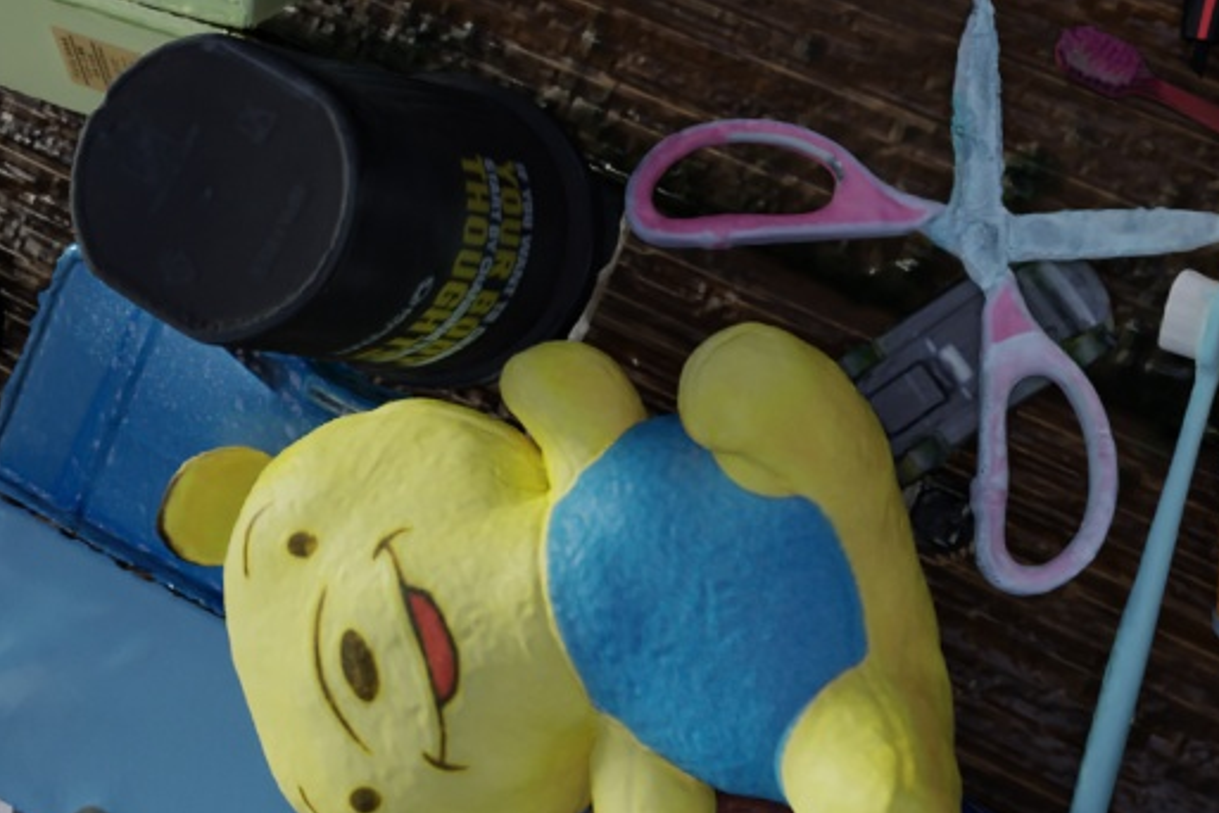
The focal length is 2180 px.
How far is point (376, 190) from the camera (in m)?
0.54
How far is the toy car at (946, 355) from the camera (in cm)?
62.7
